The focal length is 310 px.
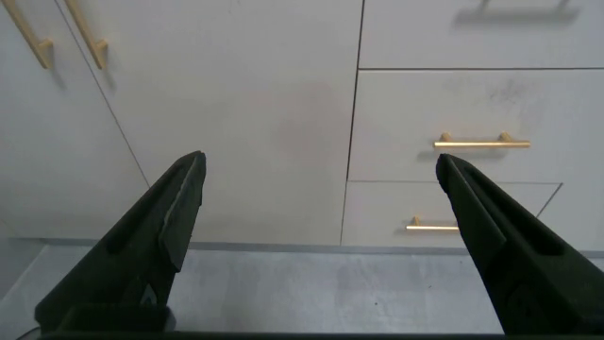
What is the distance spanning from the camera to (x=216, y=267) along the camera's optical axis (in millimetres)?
759

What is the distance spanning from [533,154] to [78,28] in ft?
2.259

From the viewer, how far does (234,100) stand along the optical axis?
1.507 ft

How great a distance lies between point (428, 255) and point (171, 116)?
0.653m

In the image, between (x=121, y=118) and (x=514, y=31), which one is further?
(x=121, y=118)

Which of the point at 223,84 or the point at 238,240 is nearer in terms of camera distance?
the point at 223,84

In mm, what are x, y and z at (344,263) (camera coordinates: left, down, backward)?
(-111, 223, -740)

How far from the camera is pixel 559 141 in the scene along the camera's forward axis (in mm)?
474

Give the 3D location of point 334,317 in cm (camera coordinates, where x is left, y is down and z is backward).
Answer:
(-7.7, 31.8, -65.9)

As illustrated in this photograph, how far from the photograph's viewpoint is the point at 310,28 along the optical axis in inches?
14.86

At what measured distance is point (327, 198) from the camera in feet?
1.988

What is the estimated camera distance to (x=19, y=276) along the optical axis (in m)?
0.779

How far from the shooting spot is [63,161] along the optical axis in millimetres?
582

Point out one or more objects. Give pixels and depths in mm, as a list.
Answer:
- drawers (444, 113): 451 mm

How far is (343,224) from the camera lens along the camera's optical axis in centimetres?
66.5

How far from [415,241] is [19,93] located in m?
0.787

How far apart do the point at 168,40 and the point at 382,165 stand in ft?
1.243
